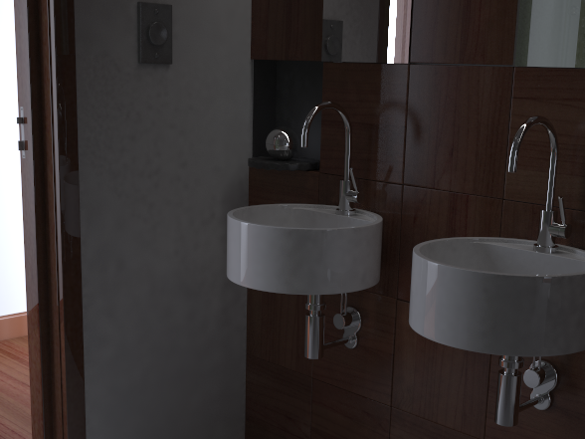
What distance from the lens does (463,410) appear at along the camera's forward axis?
230 cm

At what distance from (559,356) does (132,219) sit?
1.24m

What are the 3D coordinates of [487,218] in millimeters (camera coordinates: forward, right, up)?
(2193, 486, 2)

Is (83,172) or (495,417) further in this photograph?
(83,172)

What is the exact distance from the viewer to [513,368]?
6.45 feet

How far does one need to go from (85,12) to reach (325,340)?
114 cm

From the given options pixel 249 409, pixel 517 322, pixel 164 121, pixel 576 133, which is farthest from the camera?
pixel 249 409

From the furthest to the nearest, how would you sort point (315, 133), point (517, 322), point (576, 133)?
point (315, 133)
point (576, 133)
point (517, 322)

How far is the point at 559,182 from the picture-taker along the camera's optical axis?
204 cm

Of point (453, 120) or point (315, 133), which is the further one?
point (315, 133)

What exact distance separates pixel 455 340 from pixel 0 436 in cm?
184

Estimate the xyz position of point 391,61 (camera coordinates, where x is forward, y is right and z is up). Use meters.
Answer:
(2.36, 0.26, 0.42)

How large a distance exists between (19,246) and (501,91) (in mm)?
2622

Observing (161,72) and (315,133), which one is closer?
(161,72)

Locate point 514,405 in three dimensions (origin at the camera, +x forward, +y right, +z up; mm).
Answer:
(1984, 509, -426)

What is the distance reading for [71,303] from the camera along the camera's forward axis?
8.00 ft

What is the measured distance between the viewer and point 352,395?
2.59 metres

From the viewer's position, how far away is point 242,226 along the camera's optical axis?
223 cm

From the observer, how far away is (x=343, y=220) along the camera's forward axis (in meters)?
2.44

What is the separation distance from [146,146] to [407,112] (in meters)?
0.75

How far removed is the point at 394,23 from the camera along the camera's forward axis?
7.69 ft

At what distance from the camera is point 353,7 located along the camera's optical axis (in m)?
2.44

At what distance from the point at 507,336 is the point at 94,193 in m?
1.24
